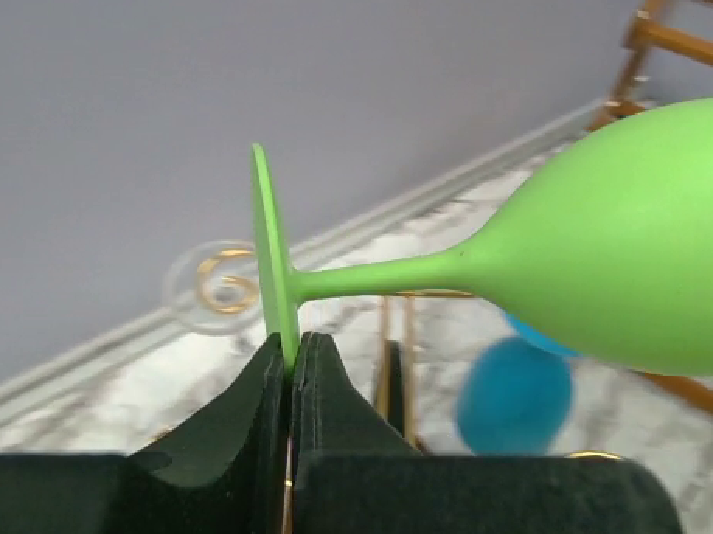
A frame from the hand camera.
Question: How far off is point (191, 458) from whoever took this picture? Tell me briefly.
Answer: Relative to the camera, point (191, 458) sits at a depth of 74 mm.

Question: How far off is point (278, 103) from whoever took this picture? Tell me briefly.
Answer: Relative to the camera, point (278, 103) sits at a depth of 553 mm.

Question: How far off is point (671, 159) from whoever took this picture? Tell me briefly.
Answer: Relative to the camera, point (671, 159) sits at a depth of 141 mm.

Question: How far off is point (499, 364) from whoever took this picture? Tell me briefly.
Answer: Relative to the camera, point (499, 364) sits at a depth of 424 mm.

